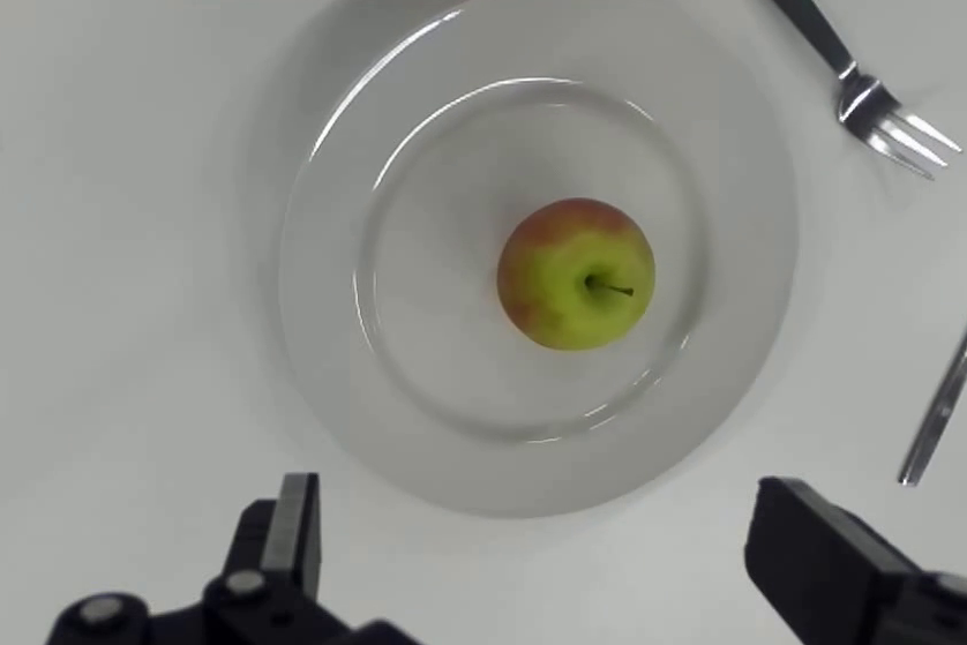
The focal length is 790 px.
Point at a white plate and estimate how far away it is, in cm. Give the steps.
Pixel: (342, 279)
Endpoints: (279, 254), (797, 254)
Apparent size = 797 - 279 = 518 px
Physical size ~ 25.4 cm
Depth = focal length * physical size / apparent size = 790 * 25.4 / 518 = 38.7 cm
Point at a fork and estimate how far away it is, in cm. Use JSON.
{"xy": [870, 100], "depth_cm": 39.1}
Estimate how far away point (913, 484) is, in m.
0.472
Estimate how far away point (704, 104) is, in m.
0.366
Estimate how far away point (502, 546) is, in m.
0.453
